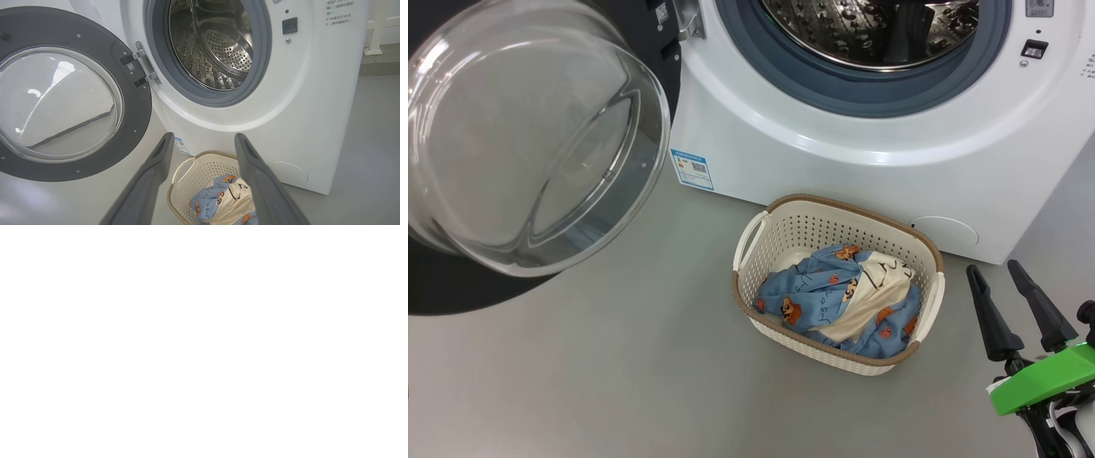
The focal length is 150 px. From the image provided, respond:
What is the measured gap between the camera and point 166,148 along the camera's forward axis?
0.298 ft

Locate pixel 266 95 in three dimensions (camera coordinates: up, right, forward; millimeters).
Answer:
(67, 155, 352)

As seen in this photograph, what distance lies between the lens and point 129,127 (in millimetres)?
506

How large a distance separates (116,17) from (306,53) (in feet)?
1.60

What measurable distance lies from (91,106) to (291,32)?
1.685 feet

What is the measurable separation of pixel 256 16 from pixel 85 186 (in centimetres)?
111.1

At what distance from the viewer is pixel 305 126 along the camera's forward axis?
1.072 feet

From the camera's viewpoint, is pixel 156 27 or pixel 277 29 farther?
pixel 156 27

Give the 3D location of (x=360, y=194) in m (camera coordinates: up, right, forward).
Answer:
(-0.199, 0.461, 0.413)

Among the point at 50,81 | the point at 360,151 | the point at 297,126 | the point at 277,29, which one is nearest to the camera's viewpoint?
the point at 277,29

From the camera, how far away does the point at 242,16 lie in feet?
1.88

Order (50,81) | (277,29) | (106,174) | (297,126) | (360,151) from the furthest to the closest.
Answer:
(106,174), (360,151), (50,81), (297,126), (277,29)

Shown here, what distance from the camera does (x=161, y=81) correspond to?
529 millimetres

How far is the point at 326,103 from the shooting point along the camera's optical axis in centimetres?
27.4

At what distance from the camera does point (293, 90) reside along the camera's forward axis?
30.1 cm

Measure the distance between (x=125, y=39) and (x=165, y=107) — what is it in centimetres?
25.0

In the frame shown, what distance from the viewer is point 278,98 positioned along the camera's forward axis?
13.29 inches

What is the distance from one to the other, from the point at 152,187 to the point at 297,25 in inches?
12.34

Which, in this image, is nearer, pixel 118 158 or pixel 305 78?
pixel 305 78

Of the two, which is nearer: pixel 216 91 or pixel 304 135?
pixel 304 135

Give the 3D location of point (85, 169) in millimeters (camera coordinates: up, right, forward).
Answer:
(-139, -354, 474)

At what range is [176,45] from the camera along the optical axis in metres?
0.53
